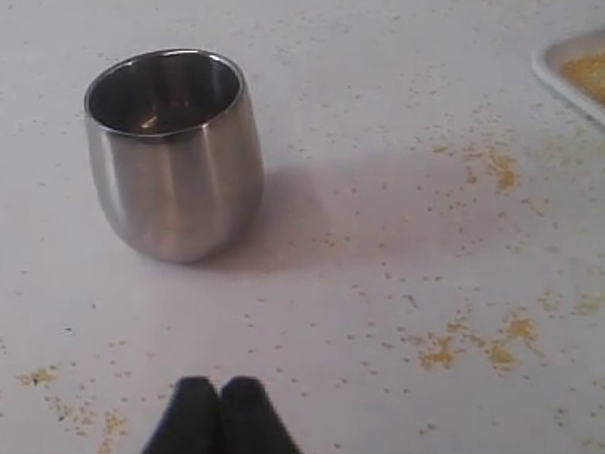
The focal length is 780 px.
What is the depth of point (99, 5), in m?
0.57
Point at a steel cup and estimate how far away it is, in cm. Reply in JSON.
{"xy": [175, 154], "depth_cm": 30.5}
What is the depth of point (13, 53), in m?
0.53
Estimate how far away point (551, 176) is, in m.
0.37
